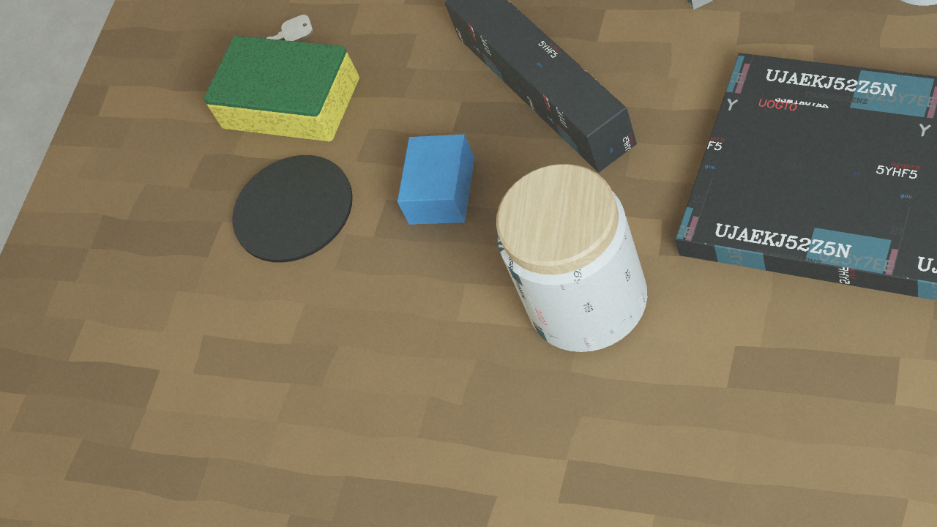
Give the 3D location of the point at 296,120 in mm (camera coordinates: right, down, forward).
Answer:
(-136, -113, 1193)

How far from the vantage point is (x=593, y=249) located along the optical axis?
3.125ft

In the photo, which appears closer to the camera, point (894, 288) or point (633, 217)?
point (894, 288)

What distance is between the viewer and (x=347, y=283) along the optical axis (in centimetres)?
113.0

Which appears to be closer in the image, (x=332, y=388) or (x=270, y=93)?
(x=332, y=388)

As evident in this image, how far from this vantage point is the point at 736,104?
109.8cm

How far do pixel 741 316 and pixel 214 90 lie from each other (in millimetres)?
467

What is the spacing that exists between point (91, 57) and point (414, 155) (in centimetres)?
36.5

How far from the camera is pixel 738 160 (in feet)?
3.516

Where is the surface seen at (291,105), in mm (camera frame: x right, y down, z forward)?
(-139, -124, 1185)

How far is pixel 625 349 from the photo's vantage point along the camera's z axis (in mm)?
1040

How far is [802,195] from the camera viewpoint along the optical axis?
1043mm

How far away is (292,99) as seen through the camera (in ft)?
3.897

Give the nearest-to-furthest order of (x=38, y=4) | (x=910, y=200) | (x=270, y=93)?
(x=910, y=200), (x=270, y=93), (x=38, y=4)

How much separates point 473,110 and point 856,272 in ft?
1.107

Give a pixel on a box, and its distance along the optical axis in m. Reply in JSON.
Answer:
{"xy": [545, 78], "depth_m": 1.125}

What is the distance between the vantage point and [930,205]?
1013mm

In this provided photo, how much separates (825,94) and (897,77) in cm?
5.2

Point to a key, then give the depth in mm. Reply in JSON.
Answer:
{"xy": [295, 29], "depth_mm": 1281}
